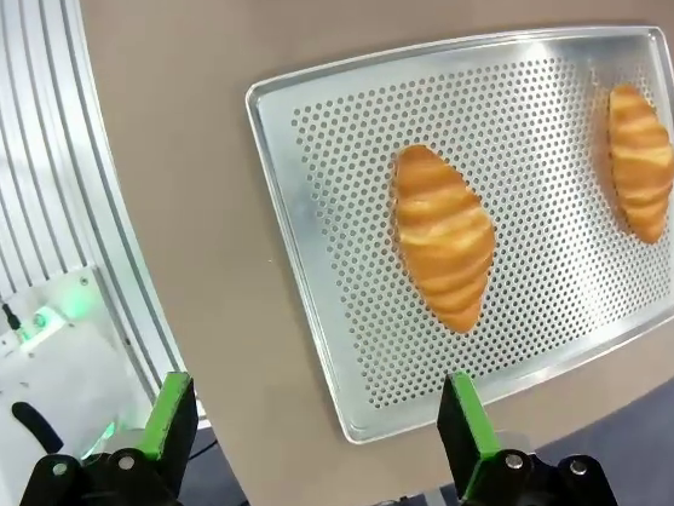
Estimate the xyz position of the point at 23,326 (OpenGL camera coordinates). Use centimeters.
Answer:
(-36.8, -8.6, -41.9)

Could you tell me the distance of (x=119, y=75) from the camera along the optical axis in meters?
0.286

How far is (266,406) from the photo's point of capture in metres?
0.359

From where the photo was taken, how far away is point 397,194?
1.025 feet

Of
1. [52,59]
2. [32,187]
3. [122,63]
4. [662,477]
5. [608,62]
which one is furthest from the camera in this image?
[662,477]

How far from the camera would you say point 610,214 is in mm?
351

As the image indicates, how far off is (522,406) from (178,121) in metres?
0.397

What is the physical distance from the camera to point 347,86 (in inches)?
12.00

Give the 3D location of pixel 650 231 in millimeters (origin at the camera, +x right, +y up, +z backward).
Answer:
(285, 20, -327)

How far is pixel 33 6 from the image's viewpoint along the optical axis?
0.372 metres

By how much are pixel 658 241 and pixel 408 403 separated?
30.3cm

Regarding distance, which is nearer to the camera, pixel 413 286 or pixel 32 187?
pixel 413 286

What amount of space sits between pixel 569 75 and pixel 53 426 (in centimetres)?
55.2

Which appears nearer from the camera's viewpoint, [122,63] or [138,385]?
[122,63]

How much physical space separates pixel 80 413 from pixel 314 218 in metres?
0.322

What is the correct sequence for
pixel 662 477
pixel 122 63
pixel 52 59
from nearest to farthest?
pixel 122 63 < pixel 52 59 < pixel 662 477

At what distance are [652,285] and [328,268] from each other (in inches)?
13.37

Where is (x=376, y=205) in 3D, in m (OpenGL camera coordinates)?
(0.030, 0.036, -0.328)

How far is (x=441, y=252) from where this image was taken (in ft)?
0.961

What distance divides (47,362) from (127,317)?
115 mm

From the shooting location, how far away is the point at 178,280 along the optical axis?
12.85 inches

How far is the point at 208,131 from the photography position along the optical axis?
0.304 m

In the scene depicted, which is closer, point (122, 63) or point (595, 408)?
point (122, 63)
